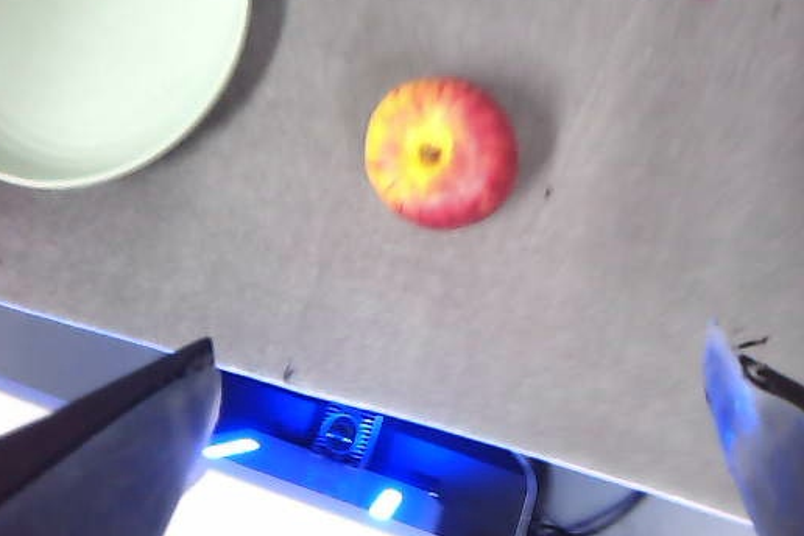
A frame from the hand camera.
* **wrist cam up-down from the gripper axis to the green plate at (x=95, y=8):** 4.1 cm up.
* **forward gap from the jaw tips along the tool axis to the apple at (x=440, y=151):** 18.3 cm.
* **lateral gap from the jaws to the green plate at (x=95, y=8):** 21.1 cm to the left.
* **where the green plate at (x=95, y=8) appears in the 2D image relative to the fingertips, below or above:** Above.
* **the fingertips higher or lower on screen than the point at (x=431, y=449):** Higher.
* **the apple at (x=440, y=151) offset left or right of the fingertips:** 1.2 cm to the left.
